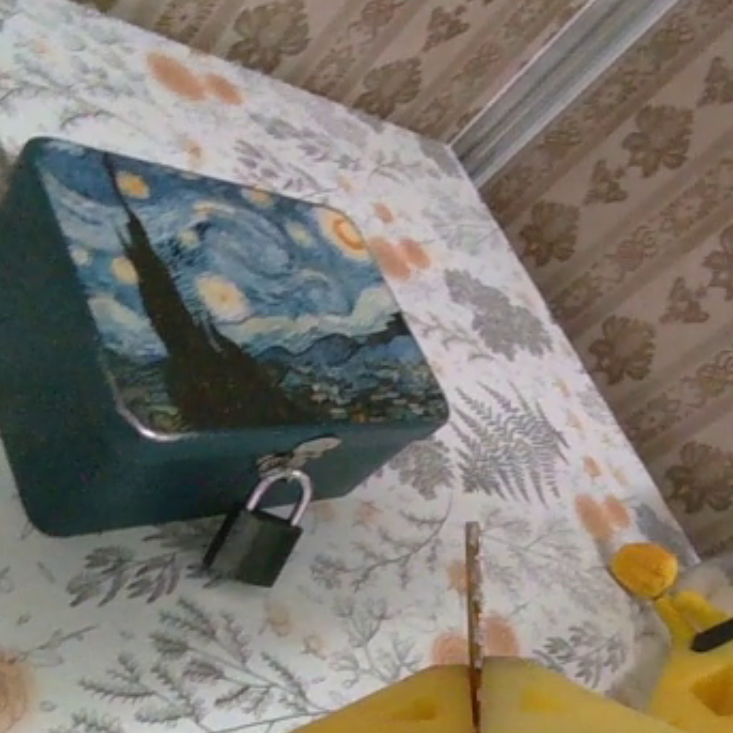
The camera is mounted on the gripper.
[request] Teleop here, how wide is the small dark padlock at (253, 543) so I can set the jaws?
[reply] Probably around 2.9 cm.
